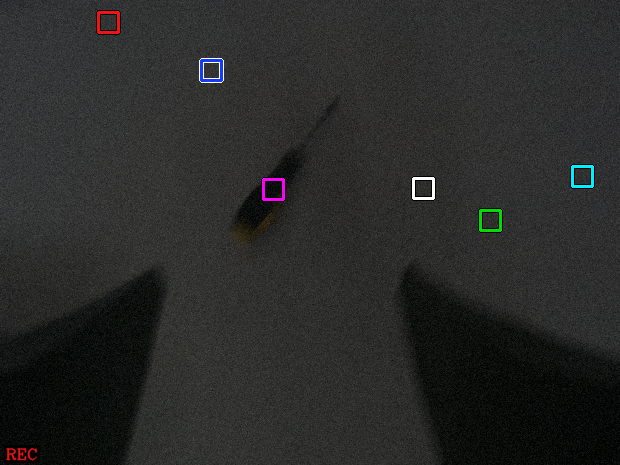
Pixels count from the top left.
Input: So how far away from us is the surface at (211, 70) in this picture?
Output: ~40 cm
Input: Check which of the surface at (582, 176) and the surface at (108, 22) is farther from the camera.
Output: the surface at (108, 22)
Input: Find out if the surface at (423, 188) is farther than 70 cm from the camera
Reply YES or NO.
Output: NO
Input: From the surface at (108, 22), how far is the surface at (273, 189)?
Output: ~31 cm
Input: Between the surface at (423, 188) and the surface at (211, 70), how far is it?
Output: ~23 cm
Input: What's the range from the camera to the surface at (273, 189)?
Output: ~31 cm
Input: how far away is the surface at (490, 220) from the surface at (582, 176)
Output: ~8 cm
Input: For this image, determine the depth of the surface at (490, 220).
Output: ~30 cm
